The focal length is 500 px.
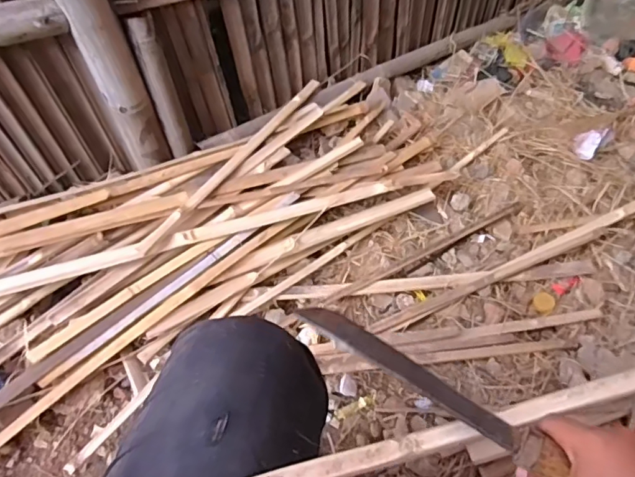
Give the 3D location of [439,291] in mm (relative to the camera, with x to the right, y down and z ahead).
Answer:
(236, 102, 951)

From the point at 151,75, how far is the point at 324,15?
404 millimetres

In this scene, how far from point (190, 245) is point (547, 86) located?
0.968 meters

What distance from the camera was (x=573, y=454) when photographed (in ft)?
1.207

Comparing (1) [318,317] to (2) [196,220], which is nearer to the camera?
(1) [318,317]

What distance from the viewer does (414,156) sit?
3.615ft

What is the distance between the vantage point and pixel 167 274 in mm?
897

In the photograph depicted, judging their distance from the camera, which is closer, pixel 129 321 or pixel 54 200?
pixel 129 321

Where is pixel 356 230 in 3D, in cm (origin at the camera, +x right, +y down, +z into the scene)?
(7.9, -1.7, 100.8)

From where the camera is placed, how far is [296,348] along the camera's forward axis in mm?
516

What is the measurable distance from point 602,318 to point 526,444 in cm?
64.4

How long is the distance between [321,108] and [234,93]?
7.79 inches

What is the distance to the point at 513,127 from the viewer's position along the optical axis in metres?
1.173

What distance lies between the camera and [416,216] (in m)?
1.066

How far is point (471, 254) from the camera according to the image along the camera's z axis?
1.004 m

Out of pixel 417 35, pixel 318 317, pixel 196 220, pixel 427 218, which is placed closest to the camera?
pixel 318 317

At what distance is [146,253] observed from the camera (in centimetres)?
90.6

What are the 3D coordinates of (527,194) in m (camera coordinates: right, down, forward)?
(0.456, -0.095, 1.066)

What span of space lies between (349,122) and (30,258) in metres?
0.716

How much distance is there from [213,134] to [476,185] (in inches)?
23.01

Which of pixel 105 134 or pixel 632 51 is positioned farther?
pixel 632 51

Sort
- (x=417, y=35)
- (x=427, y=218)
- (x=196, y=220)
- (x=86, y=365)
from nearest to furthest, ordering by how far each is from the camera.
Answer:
(x=86, y=365) → (x=196, y=220) → (x=427, y=218) → (x=417, y=35)

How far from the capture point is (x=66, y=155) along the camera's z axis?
100.3cm
